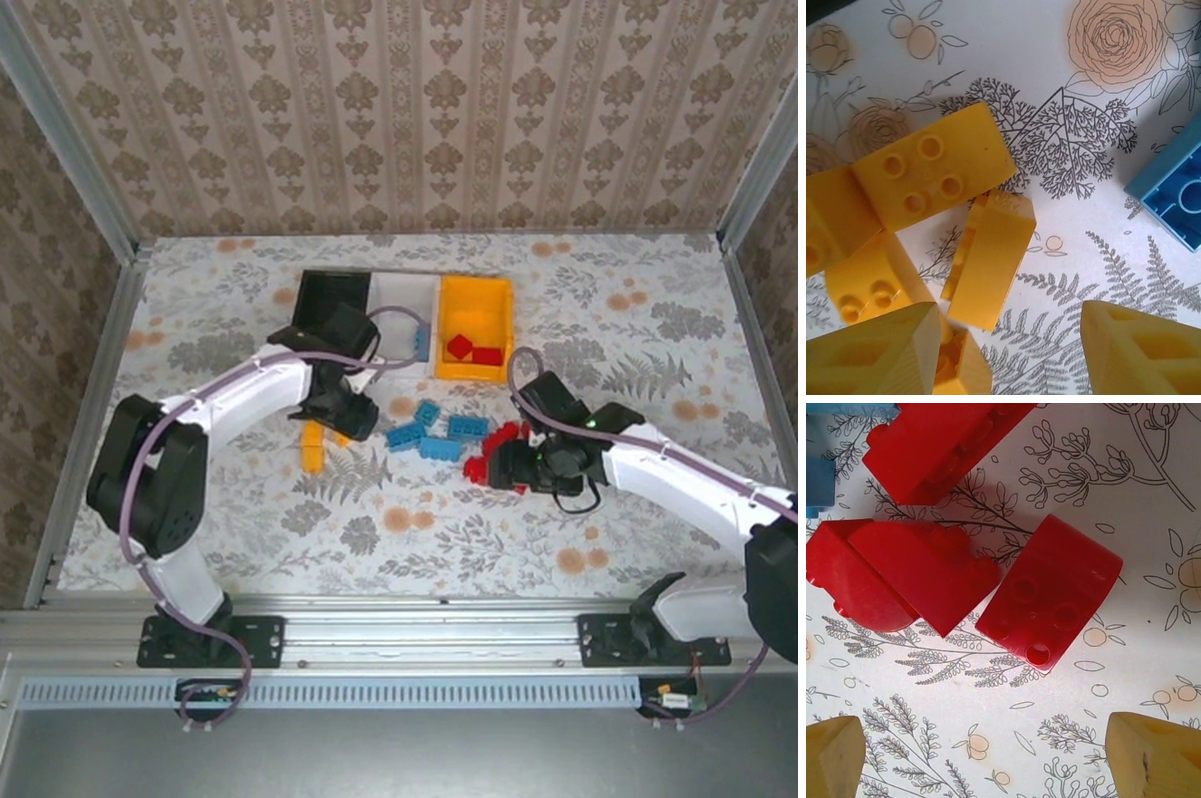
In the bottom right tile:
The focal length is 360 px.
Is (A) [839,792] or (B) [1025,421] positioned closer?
(A) [839,792]

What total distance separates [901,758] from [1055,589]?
121 millimetres

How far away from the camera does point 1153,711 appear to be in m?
0.143

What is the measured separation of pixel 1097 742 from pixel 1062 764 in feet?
0.063

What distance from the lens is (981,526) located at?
139 millimetres

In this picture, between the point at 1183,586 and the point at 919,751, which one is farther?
the point at 919,751

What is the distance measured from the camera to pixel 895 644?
0.524 feet

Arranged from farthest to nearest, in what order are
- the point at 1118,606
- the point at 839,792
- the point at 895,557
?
the point at 1118,606 > the point at 895,557 > the point at 839,792

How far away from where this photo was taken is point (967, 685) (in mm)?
157

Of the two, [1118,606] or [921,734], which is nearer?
[1118,606]

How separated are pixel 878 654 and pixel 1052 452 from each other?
11.5 centimetres

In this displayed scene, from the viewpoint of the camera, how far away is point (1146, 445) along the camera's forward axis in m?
0.121

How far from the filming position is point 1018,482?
0.132 m

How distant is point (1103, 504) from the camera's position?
128 millimetres

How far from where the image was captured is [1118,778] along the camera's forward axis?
0.090m

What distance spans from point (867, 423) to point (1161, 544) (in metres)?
0.123

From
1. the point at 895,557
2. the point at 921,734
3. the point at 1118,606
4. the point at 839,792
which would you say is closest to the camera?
the point at 839,792

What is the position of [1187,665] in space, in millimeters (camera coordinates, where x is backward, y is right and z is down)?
(-136, 69, 24)

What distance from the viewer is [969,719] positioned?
6.35 inches

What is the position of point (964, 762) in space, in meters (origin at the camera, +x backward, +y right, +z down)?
(-0.168, -0.018, 0.077)

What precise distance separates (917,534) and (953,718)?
91 millimetres

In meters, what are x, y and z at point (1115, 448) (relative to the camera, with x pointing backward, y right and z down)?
(-0.123, 0.038, -0.053)

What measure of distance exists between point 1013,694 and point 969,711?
0.023 metres
